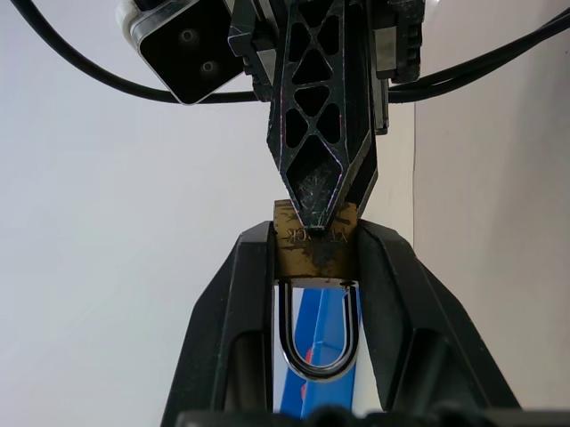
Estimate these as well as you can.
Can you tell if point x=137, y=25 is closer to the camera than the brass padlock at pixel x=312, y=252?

no

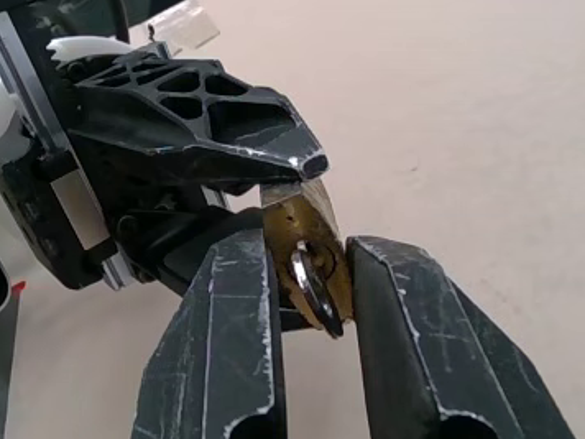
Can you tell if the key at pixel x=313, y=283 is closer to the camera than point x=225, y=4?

yes

